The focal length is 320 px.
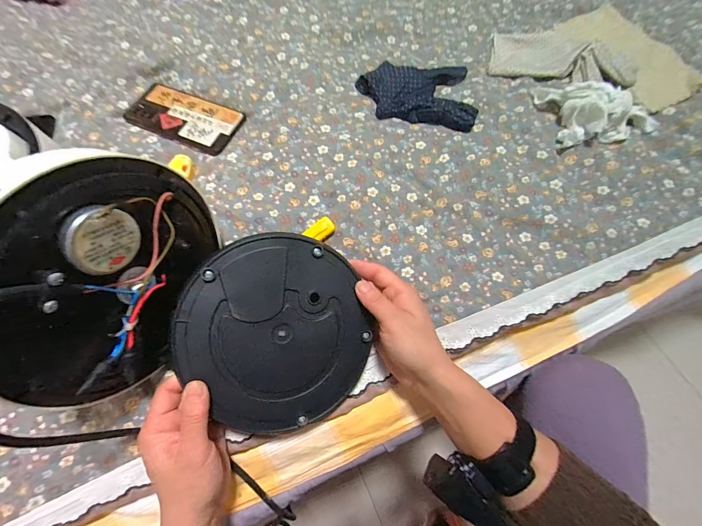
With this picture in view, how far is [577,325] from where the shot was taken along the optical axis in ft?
1.234

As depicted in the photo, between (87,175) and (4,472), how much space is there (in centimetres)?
28.8

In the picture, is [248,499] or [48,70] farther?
[48,70]

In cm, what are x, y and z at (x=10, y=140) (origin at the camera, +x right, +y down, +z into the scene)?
(-28.0, -10.0, 26.0)

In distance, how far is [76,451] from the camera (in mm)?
304

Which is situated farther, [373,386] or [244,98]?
[244,98]

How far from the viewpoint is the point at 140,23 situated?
1.651 feet

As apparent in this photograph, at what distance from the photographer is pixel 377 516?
70.4cm

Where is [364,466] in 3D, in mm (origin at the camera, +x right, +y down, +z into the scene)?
(32, 477, 742)

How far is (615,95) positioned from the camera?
0.364 metres

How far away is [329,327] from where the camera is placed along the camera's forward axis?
1.068 ft

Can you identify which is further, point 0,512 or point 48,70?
point 48,70

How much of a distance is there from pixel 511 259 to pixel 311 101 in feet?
1.081

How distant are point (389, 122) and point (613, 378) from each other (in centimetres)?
41.6

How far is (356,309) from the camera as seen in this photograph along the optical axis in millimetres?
333

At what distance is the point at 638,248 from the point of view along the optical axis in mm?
343

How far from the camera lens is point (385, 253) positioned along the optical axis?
36.3cm

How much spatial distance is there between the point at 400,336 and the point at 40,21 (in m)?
0.812

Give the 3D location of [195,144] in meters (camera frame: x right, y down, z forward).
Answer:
(-0.213, -0.162, 0.434)

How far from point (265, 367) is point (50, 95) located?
52.8 centimetres

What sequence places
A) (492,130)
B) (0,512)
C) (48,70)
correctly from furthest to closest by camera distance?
(48,70), (492,130), (0,512)

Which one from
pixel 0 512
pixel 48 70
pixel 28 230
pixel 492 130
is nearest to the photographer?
pixel 28 230

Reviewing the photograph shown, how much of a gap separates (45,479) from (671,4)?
0.963 metres
